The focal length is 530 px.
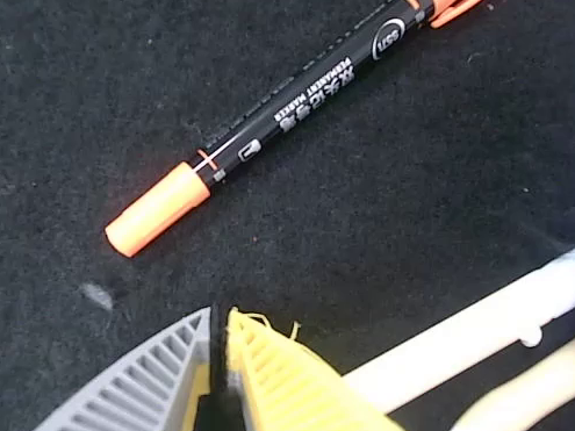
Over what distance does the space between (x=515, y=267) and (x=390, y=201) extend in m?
0.038

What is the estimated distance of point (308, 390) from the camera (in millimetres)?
102

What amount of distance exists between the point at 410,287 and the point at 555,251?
0.042 meters

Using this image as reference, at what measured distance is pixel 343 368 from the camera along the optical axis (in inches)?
5.54

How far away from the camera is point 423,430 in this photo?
0.143 meters

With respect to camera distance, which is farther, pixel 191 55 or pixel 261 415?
pixel 191 55

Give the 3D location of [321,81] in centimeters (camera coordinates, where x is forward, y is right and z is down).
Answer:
(13.5, 0.8, -3.4)

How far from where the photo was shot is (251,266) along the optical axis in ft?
0.456

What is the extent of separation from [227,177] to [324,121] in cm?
3.2

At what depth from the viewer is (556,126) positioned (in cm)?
15.5

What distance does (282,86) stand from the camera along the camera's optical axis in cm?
13.7

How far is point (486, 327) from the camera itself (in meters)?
0.143

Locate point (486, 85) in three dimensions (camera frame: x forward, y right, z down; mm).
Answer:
(153, 55, -36)

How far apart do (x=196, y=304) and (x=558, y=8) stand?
5.19 inches

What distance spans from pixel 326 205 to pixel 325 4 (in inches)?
2.19

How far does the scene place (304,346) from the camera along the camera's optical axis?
139 mm

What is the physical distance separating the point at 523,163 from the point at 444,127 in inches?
0.95

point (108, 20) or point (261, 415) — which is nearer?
point (261, 415)

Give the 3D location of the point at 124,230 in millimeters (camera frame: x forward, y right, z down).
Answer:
(129, -41, 4)

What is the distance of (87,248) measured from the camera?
133 millimetres

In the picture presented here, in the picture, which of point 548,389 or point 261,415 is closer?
point 261,415
